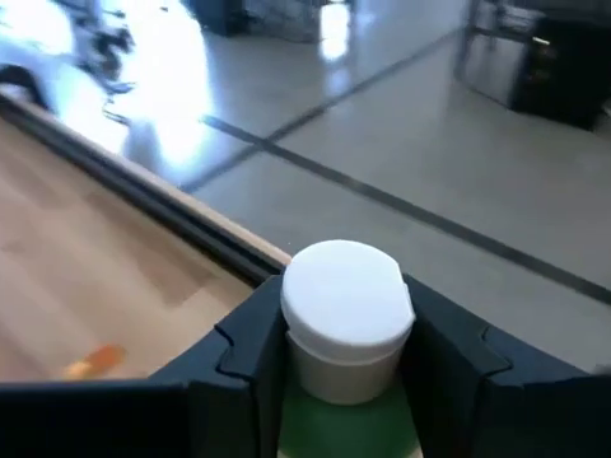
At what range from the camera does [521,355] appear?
0.066 m

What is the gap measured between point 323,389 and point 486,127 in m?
2.340

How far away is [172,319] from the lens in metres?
0.284

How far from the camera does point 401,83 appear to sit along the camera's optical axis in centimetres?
256.5

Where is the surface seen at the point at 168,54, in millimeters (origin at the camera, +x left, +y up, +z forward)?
(990, 1267, 2988)

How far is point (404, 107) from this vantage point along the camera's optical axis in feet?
7.671

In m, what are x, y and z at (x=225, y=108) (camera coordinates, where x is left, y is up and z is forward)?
(0.450, 0.681, 2.348)

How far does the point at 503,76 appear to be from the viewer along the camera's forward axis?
8.515ft

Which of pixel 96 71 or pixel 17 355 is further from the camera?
pixel 96 71

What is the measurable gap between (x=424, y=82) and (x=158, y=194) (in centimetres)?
253.6

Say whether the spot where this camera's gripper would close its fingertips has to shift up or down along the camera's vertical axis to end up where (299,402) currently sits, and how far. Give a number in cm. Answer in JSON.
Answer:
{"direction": "down", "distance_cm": 1.8}

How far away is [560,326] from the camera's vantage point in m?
1.246

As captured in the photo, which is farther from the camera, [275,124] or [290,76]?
[290,76]

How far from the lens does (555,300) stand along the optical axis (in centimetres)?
131.6

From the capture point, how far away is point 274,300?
88mm

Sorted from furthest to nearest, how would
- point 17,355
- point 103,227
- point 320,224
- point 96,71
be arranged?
point 96,71, point 320,224, point 103,227, point 17,355

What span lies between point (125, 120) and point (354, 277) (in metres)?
2.483

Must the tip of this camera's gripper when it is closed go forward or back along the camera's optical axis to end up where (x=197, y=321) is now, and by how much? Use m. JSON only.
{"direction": "forward", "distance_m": 0.173}

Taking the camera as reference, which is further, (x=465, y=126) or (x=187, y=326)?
(x=465, y=126)

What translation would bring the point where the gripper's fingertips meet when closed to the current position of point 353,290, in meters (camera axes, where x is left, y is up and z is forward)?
(0.002, 0.005, -0.026)

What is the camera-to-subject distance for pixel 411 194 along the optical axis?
1.748 metres

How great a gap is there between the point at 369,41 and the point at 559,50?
1.469 meters

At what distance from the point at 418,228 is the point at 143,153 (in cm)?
133.6

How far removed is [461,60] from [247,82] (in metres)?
1.366

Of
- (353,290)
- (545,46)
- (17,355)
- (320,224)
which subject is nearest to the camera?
(353,290)

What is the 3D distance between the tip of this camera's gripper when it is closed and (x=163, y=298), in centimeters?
22.2

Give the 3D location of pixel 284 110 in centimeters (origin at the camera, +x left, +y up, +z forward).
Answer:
(11.8, 66.8, 232.7)
